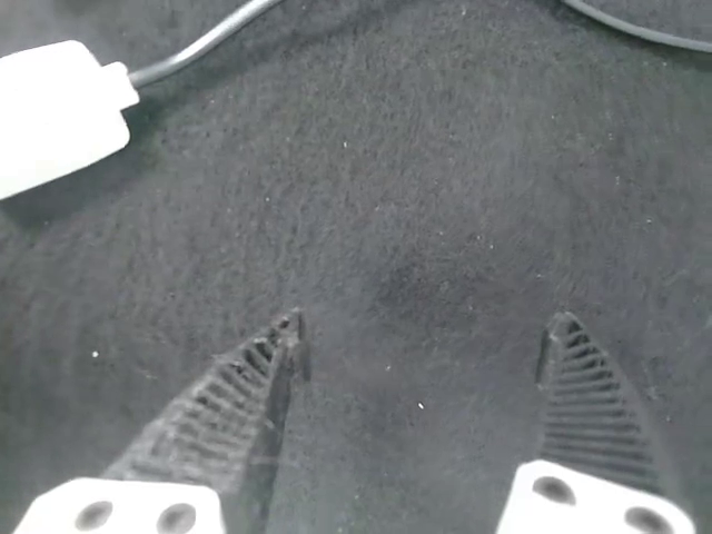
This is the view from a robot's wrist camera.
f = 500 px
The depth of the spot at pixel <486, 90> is 0.16 m.
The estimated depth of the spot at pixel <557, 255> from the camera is 0.16 m.
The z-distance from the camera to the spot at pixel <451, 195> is 0.16 m.
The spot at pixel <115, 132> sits 0.15 m from the camera.
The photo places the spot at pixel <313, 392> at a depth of 0.16 m.
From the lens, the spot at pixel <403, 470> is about 0.16 m away.
